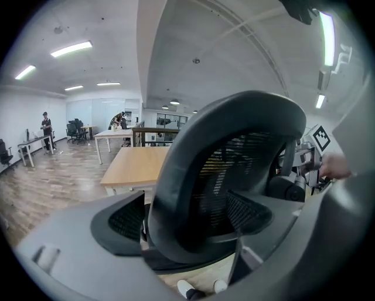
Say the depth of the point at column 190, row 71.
About 312 centimetres.
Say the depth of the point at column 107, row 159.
About 216 centimetres.
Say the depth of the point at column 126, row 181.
About 52 centimetres.
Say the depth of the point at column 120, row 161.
About 76 centimetres.
